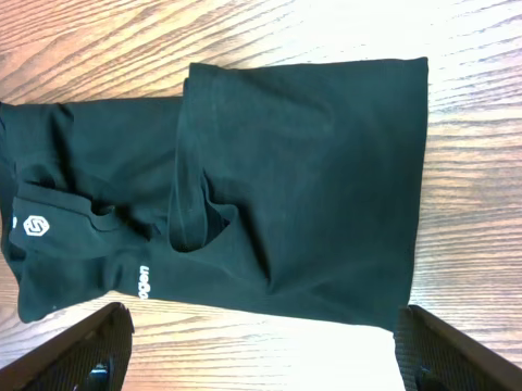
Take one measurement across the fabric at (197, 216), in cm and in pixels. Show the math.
Real size ≈ 21.2 cm
Endpoints: (197, 64), (197, 303)
Apparent size = 303 − 64 = 239 px
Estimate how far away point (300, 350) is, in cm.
31.7
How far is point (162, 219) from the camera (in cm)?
29.7
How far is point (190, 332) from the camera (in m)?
0.353
